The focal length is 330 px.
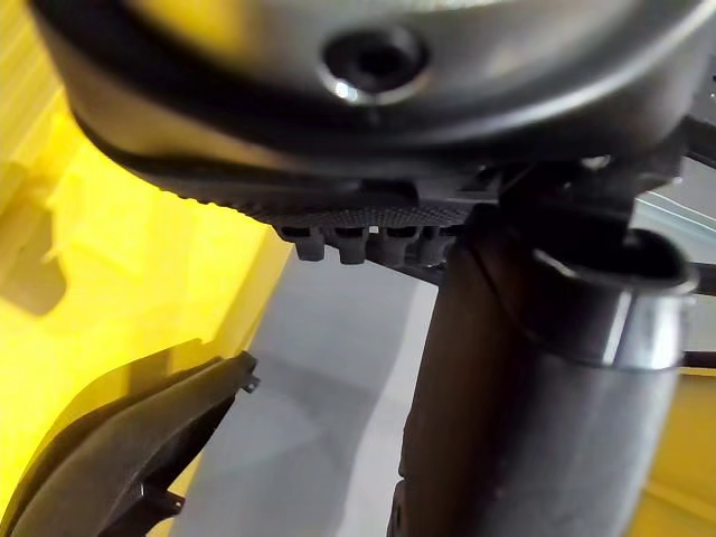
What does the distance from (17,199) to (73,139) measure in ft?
0.094

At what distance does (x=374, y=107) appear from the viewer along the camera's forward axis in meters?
0.043

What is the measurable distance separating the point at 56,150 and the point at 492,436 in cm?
15.7

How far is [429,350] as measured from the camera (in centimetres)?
7.1

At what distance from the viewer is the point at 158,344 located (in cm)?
23.8

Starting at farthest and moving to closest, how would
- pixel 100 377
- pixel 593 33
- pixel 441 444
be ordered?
pixel 100 377 → pixel 441 444 → pixel 593 33

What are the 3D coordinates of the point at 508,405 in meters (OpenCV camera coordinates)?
(0.019, 0.017, 0.047)

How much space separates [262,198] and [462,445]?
0.056m

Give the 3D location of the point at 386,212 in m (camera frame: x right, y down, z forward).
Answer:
(0.003, -0.016, 0.069)

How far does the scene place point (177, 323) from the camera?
259 mm

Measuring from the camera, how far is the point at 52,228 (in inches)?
4.79

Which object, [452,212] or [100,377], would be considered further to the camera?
[100,377]

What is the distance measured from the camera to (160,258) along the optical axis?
0.202 meters

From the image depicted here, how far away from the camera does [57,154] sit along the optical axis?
11.4cm

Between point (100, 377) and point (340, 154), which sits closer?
point (340, 154)

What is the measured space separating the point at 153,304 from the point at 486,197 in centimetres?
22.4

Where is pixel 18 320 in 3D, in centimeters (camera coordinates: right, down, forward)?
(-12.8, 1.2, 11.9)

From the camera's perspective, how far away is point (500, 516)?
51mm

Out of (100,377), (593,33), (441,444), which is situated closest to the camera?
(593,33)

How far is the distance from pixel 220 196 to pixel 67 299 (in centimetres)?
12.9

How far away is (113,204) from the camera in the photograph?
14.9 cm

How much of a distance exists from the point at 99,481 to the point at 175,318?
0.112 m
